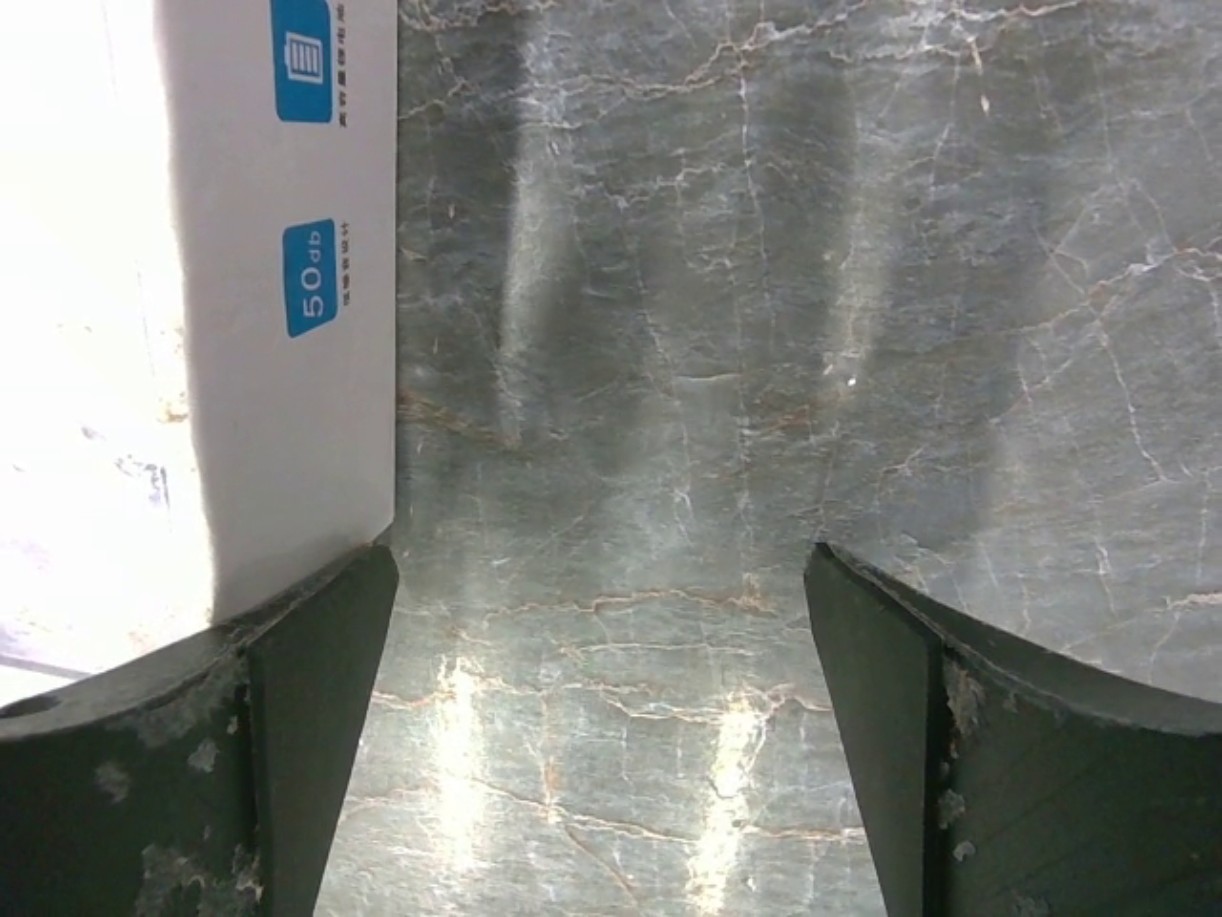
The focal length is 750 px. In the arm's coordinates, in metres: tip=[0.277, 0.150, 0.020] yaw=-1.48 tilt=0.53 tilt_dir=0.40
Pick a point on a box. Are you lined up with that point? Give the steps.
Box: pixel (197, 176)
Where the gripper would land: (606, 541)
Error right in the image ≈ -0.042 m
Error up in the image ≈ 0.073 m
Image right, in the arm's axes = (cos(yaw), sin(yaw)) = (cos(-1.48), sin(-1.48)) = (0.091, -0.996)
Image up, in the arm's axes = (-sin(yaw), cos(yaw)) = (0.996, 0.091)
Move = error right × image right + error up × image up = -0.042 × (0.091, -0.996) + 0.073 × (0.996, 0.091) = (0.069, 0.048) m
New position = tip + move = (0.277, 0.150) + (0.069, 0.048) = (0.346, 0.198) m
Distance to move = √(0.069² + 0.048²) = 0.084 m
Lined up (within 0.02 m)? 0.084 ≥ 0.02, so no
